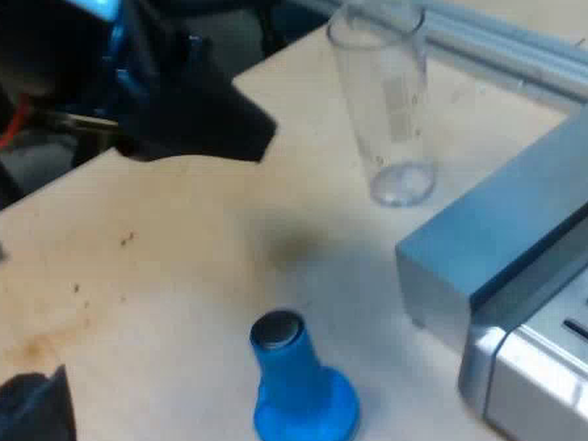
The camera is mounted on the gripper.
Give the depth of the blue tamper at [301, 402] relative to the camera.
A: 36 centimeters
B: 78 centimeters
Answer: A: 36 centimeters
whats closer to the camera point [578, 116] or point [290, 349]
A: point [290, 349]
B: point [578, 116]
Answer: A: point [290, 349]
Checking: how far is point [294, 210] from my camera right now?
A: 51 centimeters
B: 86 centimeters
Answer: A: 51 centimeters
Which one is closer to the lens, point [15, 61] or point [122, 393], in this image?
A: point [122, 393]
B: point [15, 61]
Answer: B: point [15, 61]
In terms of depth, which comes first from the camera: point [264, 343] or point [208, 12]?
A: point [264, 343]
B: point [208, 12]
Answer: A: point [264, 343]
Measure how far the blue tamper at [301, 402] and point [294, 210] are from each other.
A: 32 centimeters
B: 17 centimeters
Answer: B: 17 centimeters
